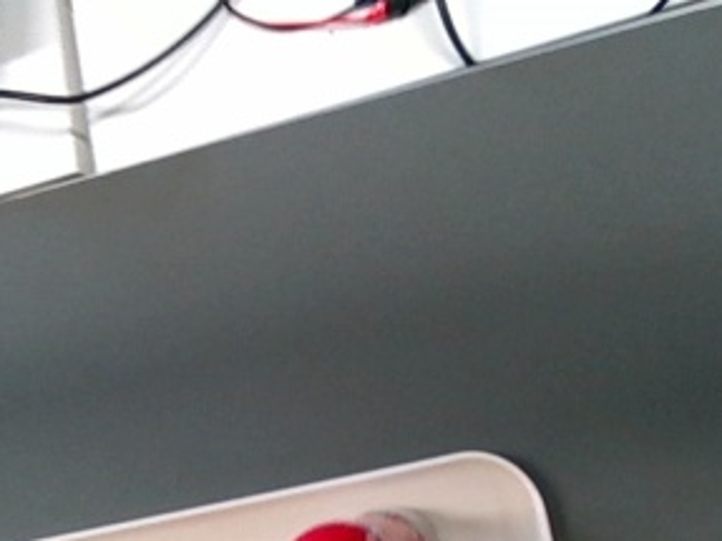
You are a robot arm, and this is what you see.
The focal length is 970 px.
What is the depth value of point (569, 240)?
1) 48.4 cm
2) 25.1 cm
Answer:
1) 48.4 cm
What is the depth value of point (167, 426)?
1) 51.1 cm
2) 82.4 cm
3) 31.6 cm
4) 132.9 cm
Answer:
1) 51.1 cm
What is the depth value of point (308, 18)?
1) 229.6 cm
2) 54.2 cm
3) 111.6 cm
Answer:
2) 54.2 cm
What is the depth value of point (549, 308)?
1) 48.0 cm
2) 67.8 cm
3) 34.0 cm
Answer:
1) 48.0 cm
